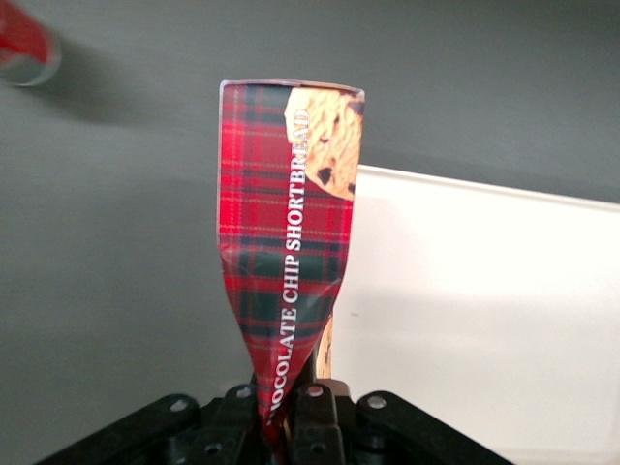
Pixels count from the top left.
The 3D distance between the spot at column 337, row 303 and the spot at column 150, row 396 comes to 0.176 metres.
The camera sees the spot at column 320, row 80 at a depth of 0.311 metres.
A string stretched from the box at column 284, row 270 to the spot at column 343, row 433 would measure 0.049 metres.
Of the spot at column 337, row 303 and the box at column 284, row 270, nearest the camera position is the box at column 284, row 270.
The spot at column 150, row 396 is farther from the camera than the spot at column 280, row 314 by 0.207 metres.
